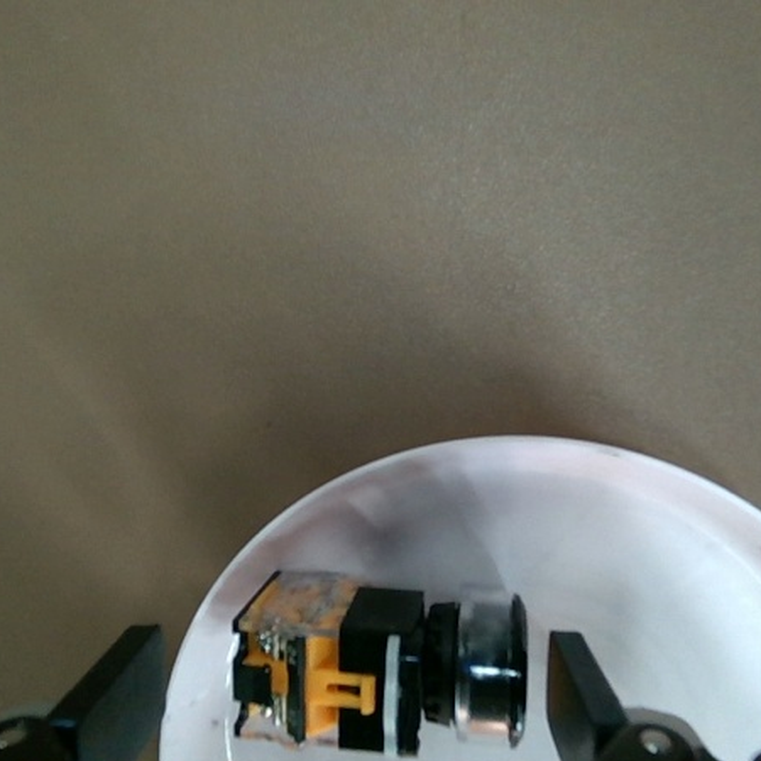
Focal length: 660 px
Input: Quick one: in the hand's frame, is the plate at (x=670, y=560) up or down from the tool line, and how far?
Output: Seen from the wrist camera, the plate at (x=670, y=560) sits off the gripper axis vertically, at 2.2cm up.
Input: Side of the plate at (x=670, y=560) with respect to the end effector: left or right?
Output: Relative to the gripper, the plate at (x=670, y=560) is on the right.
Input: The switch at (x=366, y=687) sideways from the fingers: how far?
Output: I need to move sideways to line up with the switch at (x=366, y=687), and the move is 0.2cm right.
